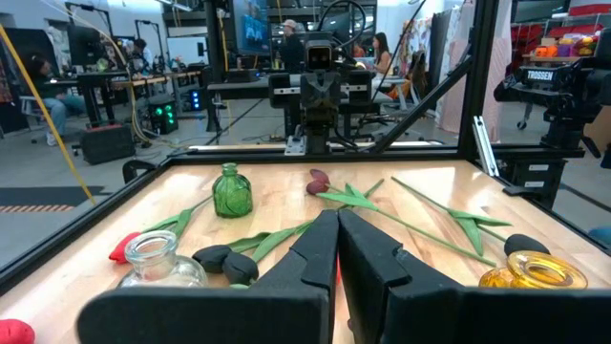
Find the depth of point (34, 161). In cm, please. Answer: Around 369.2 centimetres.
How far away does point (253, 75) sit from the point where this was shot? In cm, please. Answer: 139.8 centimetres from the camera.
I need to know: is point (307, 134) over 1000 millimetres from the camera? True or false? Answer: false
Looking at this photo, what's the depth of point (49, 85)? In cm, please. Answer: Looks like 382.7 centimetres.
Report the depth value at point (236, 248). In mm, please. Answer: Point (236, 248) sits about 420 millimetres away.
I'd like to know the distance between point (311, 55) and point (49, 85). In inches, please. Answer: roughly 184.4 inches
